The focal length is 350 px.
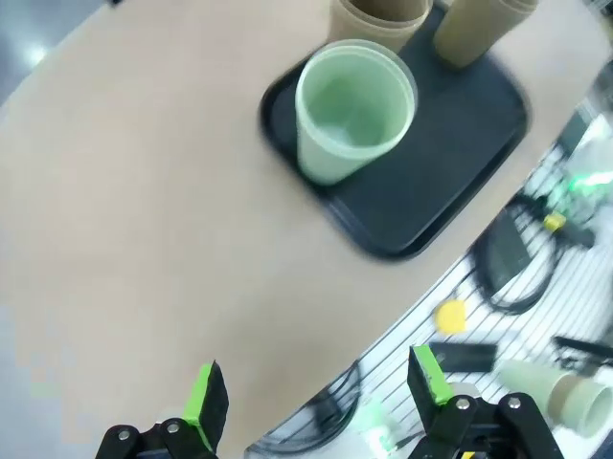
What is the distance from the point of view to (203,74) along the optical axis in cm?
38.6

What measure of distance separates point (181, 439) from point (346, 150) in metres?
0.203

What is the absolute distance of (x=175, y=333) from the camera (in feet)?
1.227

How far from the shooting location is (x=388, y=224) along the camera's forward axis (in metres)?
0.400

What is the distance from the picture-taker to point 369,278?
1.306 ft

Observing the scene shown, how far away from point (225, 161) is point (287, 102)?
3.98 inches

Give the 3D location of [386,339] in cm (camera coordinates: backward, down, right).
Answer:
(-54.8, 17.9, 13.2)

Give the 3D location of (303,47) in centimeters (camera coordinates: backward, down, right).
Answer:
(-39.6, -23.4, -0.5)

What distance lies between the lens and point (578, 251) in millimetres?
592

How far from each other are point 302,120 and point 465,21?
0.256 meters

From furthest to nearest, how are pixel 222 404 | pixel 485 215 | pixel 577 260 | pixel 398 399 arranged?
pixel 577 260 > pixel 398 399 > pixel 485 215 > pixel 222 404

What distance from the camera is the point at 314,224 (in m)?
0.394

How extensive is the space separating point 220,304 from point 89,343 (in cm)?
18.6

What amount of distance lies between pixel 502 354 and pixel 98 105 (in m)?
0.786

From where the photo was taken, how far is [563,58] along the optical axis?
0.435 meters

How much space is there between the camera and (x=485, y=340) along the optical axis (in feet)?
1.857

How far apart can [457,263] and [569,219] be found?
268 mm

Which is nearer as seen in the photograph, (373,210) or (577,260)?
(373,210)

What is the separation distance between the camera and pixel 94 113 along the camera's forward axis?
37.2 cm

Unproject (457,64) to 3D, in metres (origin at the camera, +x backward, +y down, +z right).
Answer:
(-0.406, -0.230, 0.205)

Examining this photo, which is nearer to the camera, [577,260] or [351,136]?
[351,136]

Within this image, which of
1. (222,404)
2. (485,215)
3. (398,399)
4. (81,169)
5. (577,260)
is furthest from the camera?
(577,260)
